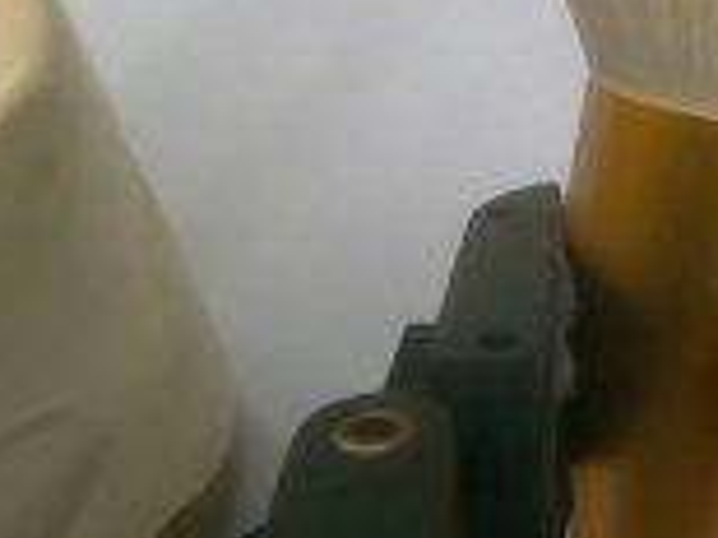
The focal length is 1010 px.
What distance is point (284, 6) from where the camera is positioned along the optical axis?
0.227 metres

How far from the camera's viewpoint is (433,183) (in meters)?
0.206

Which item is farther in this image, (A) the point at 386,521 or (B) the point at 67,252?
(B) the point at 67,252

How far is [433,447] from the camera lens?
63 millimetres

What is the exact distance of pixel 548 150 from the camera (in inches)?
8.23

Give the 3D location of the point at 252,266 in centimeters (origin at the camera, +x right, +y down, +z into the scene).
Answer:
(-1.9, -0.1, 20.1)

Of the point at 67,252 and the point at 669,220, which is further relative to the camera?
the point at 67,252

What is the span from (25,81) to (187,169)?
12.3cm

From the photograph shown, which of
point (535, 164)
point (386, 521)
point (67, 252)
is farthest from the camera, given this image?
point (535, 164)

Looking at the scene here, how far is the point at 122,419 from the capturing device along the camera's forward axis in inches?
5.17

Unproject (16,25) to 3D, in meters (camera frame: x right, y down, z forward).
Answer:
(-0.027, -0.020, 0.089)

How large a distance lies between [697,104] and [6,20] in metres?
0.057

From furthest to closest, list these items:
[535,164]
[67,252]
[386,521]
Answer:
1. [535,164]
2. [67,252]
3. [386,521]

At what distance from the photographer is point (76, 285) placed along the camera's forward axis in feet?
0.349

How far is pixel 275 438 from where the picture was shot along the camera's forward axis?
0.186m

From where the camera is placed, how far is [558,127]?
8.31 inches

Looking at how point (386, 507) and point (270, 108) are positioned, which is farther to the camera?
point (270, 108)

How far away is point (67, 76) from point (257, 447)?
0.105m

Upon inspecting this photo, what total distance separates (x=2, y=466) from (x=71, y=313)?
0.058 ft

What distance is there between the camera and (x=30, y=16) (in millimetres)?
90

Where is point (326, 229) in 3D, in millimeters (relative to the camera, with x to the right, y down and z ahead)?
(-5, -8, 203)
